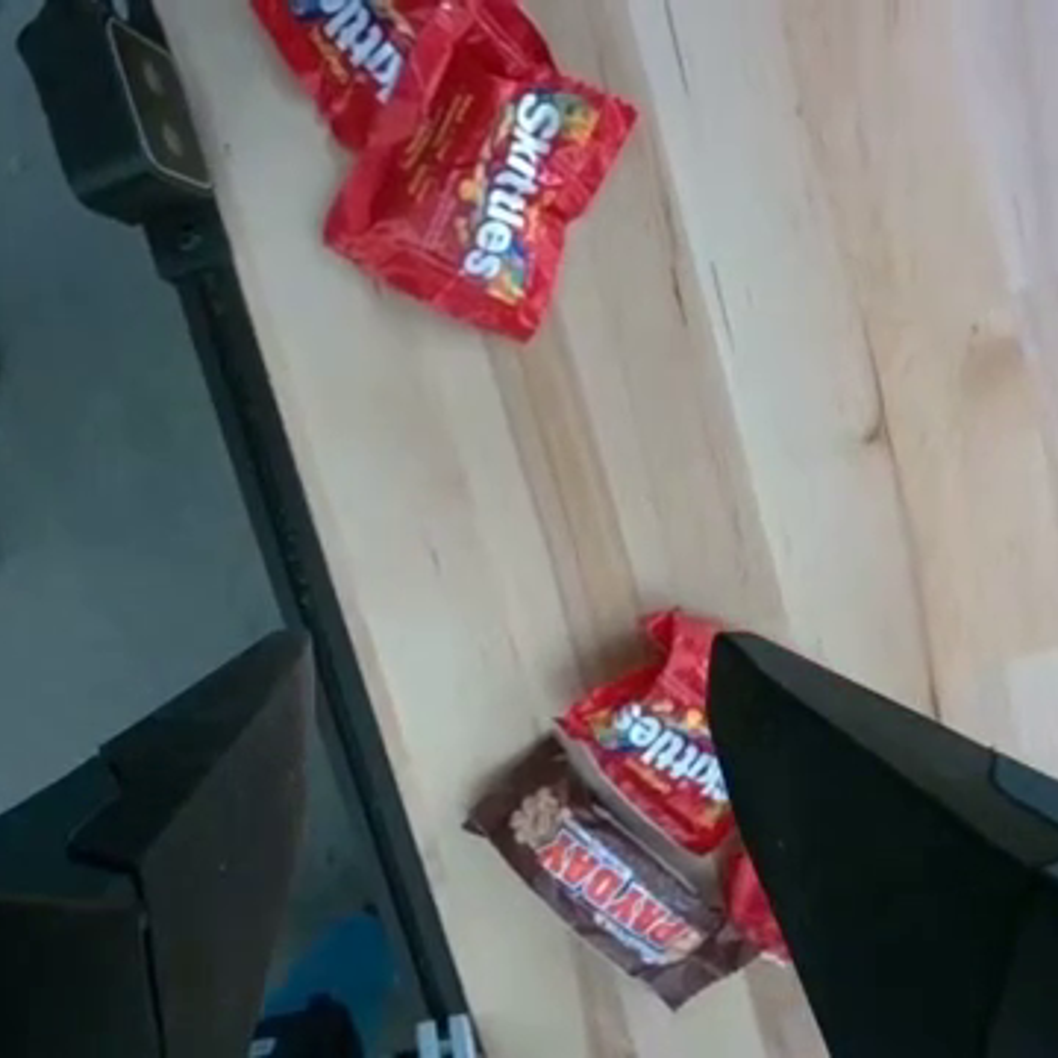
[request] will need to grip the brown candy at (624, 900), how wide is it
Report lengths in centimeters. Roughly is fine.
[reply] The brown candy at (624, 900): about 3 cm.
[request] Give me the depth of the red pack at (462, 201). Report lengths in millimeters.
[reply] The camera is 285 mm from the red pack at (462, 201).
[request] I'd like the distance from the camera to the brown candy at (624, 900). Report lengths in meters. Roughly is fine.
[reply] 0.30 m from the camera.
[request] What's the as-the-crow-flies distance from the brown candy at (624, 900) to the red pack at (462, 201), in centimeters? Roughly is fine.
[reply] About 22 cm apart.
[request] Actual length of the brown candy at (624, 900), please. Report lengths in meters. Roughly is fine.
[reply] Best guess, 0.10 m.
